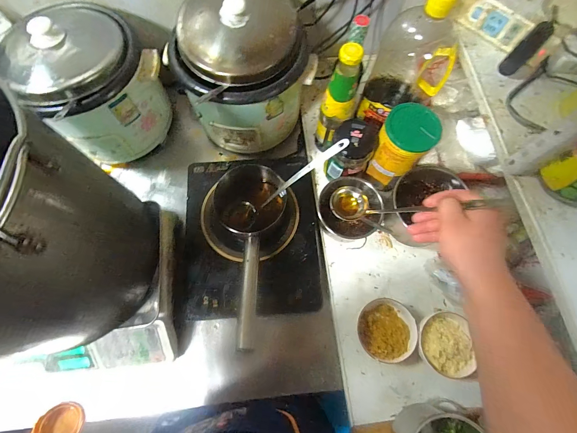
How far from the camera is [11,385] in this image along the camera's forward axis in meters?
0.644

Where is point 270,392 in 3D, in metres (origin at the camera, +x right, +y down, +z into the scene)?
(-0.036, 0.347, 0.557)

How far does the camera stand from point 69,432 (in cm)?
23.3

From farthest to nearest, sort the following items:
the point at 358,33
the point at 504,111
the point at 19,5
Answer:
the point at 19,5, the point at 358,33, the point at 504,111

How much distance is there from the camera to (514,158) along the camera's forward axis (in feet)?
1.318

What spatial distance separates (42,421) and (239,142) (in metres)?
0.550

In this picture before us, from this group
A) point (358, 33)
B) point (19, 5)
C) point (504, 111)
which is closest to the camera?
point (504, 111)

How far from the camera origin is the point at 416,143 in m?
0.500

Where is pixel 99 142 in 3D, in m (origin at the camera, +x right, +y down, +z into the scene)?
(-0.404, -0.158, 0.604)

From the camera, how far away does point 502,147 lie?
429 mm

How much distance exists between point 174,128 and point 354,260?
1.843ft

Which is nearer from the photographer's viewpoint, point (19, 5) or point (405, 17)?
point (405, 17)

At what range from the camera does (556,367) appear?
0.273m

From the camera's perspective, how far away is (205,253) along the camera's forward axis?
0.595 meters

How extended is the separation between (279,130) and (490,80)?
0.401 meters

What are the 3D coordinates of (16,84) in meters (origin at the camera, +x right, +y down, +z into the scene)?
(-0.466, -0.225, 0.484)

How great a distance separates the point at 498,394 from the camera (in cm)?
29.8

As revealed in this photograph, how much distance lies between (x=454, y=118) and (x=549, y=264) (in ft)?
1.138

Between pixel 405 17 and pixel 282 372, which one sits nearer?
pixel 405 17

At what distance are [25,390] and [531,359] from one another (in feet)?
3.208

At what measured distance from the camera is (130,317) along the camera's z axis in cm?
49.7

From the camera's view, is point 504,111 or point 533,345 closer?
point 533,345

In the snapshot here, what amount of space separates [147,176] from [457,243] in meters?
0.685
